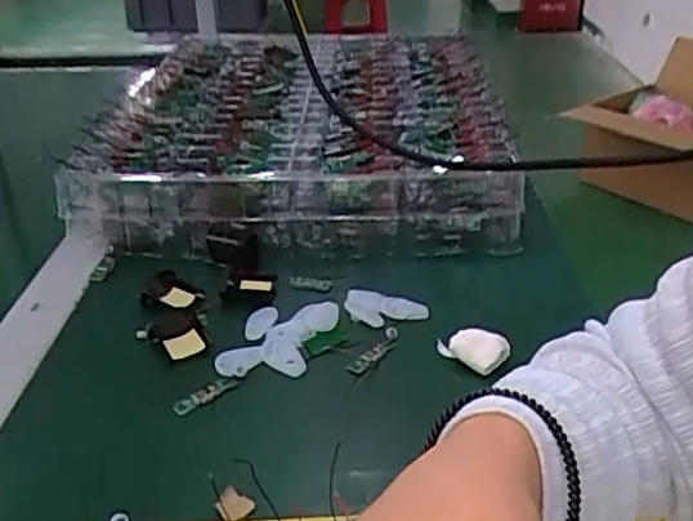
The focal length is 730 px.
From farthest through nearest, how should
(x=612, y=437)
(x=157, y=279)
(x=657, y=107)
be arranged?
(x=657, y=107), (x=157, y=279), (x=612, y=437)

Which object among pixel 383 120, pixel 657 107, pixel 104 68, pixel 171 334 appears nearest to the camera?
pixel 171 334

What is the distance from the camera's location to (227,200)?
0.617m

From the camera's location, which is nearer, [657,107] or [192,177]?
[192,177]

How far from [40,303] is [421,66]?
592 millimetres

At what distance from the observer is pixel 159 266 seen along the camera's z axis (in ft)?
2.005

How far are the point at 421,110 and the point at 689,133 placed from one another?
1.832 metres

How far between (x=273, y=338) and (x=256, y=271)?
0.326ft

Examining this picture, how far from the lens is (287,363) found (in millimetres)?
497

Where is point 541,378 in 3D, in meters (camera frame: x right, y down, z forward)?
(0.079, 0.048, 0.293)

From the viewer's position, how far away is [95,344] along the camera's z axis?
0.509 metres

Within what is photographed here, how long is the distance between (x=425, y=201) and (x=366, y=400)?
0.215m

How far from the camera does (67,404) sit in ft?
1.453

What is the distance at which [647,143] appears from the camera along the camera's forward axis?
2.254 metres

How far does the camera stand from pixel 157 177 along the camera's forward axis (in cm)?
61.7

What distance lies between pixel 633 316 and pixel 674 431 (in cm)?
5.9

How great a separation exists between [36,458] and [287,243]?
0.293 metres

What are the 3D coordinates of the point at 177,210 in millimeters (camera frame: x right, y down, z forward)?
(-147, -43, 628)

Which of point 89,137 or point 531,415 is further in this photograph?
point 89,137

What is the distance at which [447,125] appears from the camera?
735 mm

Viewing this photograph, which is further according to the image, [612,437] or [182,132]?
[182,132]

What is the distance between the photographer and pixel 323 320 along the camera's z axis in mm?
532

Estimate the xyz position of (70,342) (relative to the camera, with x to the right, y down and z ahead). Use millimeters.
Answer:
(-197, 58, 517)
